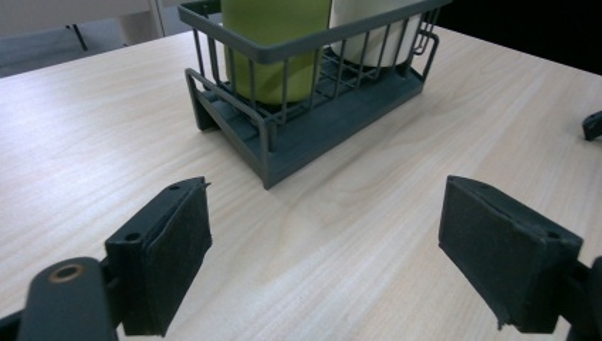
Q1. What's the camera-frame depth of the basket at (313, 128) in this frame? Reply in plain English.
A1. Estimated at 25.5 centimetres.

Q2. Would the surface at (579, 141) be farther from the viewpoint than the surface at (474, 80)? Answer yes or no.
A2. No

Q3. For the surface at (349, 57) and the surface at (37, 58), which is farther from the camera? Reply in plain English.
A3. The surface at (37, 58) lies farther out.

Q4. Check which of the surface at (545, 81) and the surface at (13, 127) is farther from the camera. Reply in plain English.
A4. My answer is the surface at (545, 81).

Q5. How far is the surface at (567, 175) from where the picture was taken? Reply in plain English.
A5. 26.3 centimetres or so.

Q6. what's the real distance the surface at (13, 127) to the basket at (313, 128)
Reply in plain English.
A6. Estimated: 25.6 centimetres.

